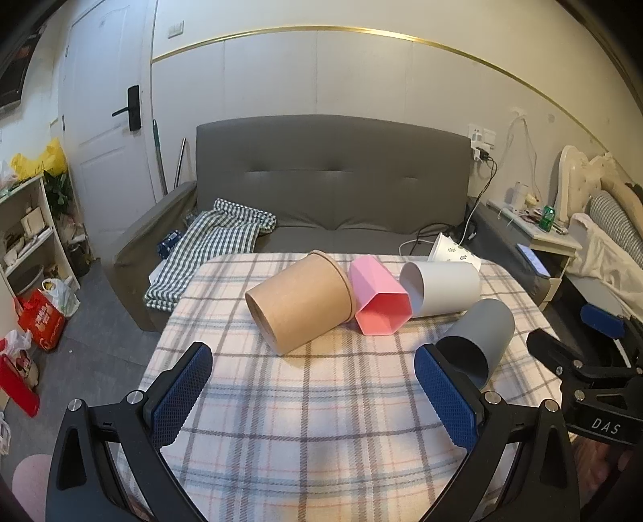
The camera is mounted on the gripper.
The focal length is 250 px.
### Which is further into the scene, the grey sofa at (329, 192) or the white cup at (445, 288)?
The grey sofa.

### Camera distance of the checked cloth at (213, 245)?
Around 73.0 centimeters.

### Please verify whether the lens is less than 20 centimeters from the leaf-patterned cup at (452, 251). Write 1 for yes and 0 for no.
0

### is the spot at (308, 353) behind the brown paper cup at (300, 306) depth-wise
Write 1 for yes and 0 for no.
1

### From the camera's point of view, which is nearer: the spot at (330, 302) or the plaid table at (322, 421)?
The plaid table at (322, 421).

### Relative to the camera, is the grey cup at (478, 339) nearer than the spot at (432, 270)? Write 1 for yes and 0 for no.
1

